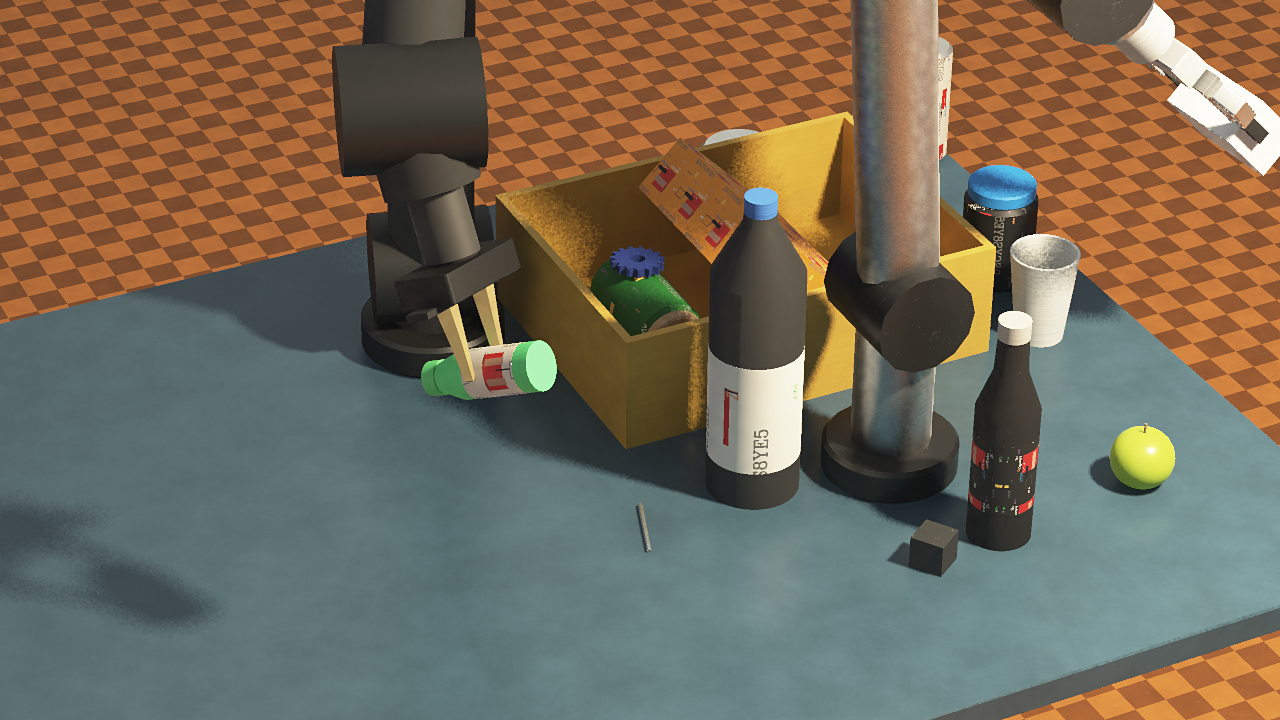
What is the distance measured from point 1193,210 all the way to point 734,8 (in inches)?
35.29

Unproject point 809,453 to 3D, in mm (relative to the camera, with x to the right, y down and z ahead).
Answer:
(161, 89, 3275)

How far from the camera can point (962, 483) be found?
323.6cm

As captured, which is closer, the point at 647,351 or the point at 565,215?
the point at 647,351

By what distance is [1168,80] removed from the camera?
17.408 ft

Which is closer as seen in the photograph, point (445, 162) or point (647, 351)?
point (445, 162)

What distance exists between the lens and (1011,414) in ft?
10.07

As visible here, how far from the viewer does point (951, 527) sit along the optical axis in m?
3.18

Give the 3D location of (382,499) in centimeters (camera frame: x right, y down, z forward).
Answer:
(-23.9, 13.0, 320.7)

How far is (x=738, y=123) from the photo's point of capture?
5182mm

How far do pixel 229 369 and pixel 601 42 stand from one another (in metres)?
2.10

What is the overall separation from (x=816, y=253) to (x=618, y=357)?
0.31 meters

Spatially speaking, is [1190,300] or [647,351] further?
[1190,300]

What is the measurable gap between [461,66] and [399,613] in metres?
0.54

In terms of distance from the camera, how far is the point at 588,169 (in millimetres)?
5064

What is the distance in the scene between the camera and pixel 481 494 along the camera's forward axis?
10.548 feet

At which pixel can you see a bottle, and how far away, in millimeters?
(755, 361), 3108 millimeters

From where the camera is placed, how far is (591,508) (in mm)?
3198
